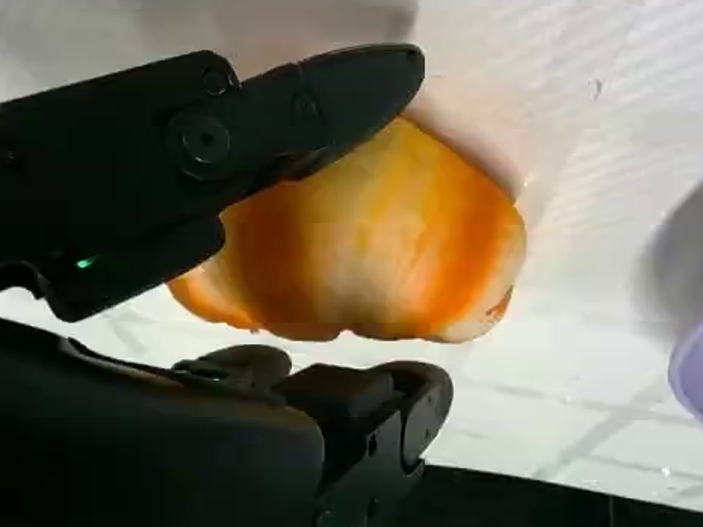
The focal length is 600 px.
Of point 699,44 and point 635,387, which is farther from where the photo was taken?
point 635,387

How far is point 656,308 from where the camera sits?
188mm

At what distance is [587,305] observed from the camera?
0.641 ft

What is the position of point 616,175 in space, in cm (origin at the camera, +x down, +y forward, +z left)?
(-2.1, 14.3, -6.3)

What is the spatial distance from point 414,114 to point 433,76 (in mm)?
12

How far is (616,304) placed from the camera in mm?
191

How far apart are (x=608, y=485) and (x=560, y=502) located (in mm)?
291

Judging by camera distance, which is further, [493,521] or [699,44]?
[493,521]

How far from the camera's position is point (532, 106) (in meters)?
0.130

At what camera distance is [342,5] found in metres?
0.118

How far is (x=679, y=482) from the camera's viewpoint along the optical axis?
1.123ft

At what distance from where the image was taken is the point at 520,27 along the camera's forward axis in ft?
0.375

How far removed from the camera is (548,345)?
0.224 meters

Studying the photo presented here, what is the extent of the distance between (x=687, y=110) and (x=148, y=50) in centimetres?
11.8

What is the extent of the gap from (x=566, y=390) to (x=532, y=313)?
0.237ft

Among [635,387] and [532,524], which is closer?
[635,387]

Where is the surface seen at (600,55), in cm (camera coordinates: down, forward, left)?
(-4.0, 11.6, -4.8)
